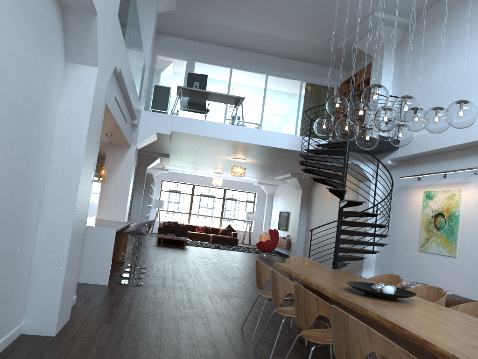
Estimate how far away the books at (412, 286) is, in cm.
727.0
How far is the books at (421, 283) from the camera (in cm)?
768.1
